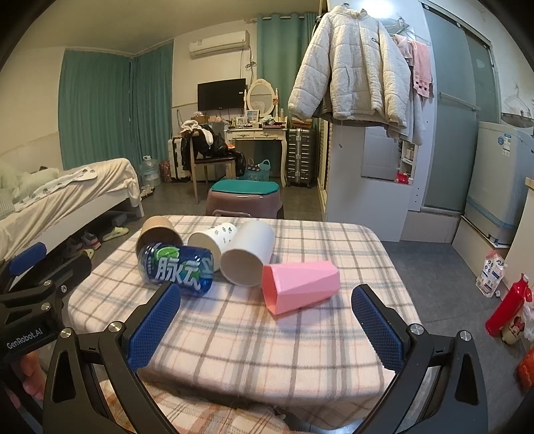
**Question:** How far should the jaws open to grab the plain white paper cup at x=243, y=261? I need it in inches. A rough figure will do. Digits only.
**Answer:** 2

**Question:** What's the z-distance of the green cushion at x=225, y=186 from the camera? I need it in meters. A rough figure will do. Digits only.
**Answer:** 0.93

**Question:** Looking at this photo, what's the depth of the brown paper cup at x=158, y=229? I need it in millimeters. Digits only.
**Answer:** 309

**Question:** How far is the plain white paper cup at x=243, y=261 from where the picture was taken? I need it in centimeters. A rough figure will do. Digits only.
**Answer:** 29

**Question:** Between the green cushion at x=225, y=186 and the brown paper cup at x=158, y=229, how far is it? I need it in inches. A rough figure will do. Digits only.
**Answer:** 25

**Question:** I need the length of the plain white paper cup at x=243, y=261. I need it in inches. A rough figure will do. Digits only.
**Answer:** 4

